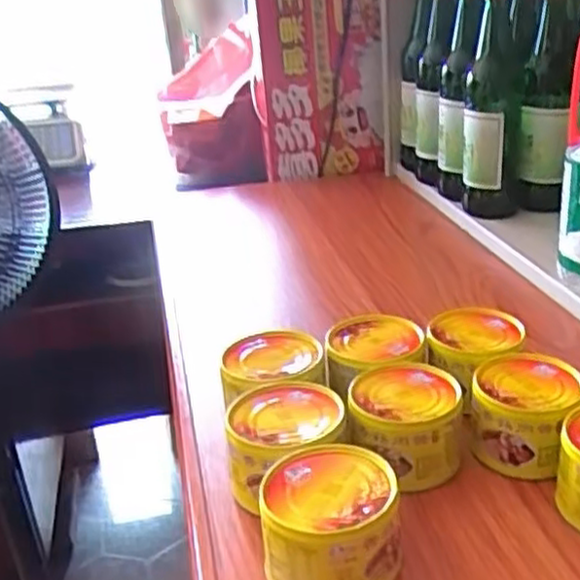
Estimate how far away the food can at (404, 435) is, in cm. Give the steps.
Opposite edges: (404, 362), (404, 492)
Physical span ≈ 8.3 cm
Apparent span = 492 - 362 = 130 px
Focal length ≈ 750 px
Depth = focal length * physical span / apparent span = 750 * 8.3 / 130 = 47.9 cm
